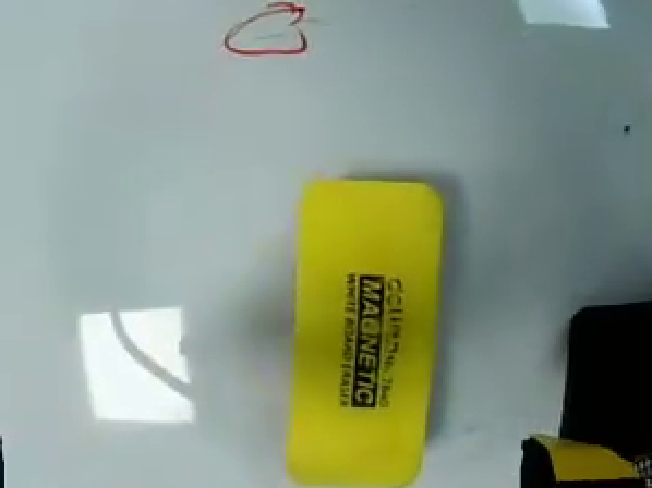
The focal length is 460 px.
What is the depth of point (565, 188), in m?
0.162
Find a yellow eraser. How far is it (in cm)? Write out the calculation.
Pixel: (369, 234)
Opposite edges: (296, 330), (435, 337)
Apparent size = sqrt((435 - 296)^2 + (337 - 330)^2) = 139 px
Real size: about 4.8 cm
Distance from the camera = focal length * real size / apparent size = 460 * 4.8 / 139 = 15.9 cm
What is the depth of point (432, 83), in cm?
17.4
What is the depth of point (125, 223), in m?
0.194
